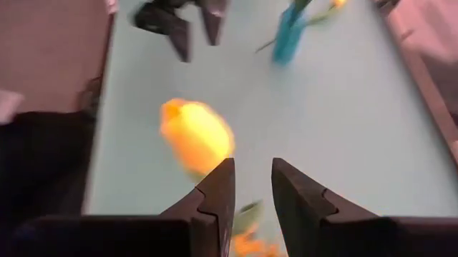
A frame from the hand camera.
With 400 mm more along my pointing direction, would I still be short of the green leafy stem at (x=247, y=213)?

no

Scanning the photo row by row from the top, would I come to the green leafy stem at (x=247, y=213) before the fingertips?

no

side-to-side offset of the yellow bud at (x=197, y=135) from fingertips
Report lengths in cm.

3.0 to the left

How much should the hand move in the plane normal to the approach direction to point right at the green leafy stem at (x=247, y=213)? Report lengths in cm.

1.5 to the right, then 23.9 down

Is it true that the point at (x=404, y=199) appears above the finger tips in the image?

no

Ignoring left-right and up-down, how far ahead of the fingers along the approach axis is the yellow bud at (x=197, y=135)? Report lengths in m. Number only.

0.017

